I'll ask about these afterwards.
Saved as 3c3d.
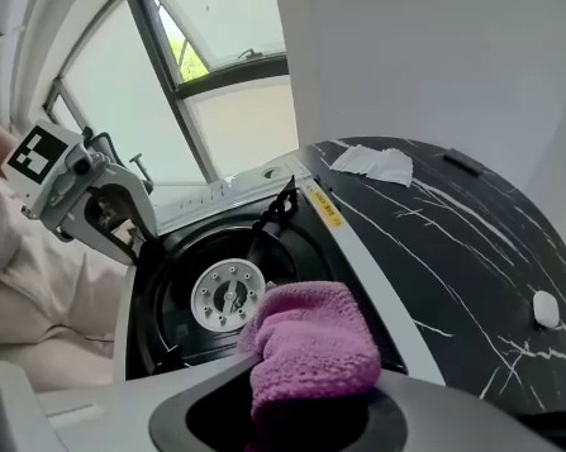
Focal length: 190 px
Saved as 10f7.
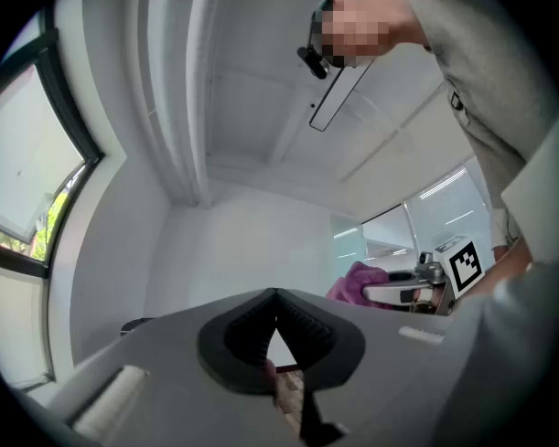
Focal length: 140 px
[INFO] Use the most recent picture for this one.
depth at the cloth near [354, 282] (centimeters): 20.3
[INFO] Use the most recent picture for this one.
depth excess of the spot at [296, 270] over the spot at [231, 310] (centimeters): 173.8
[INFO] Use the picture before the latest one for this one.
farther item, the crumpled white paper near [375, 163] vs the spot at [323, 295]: crumpled white paper near [375, 163]
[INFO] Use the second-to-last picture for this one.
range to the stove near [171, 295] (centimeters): 15.4
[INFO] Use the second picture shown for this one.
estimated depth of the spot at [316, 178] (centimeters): 251.2
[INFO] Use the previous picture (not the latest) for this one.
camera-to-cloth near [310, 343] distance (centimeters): 6.7
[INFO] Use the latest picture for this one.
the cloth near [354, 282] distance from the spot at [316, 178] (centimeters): 256.2
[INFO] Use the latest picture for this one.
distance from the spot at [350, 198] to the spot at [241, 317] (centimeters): 294.7
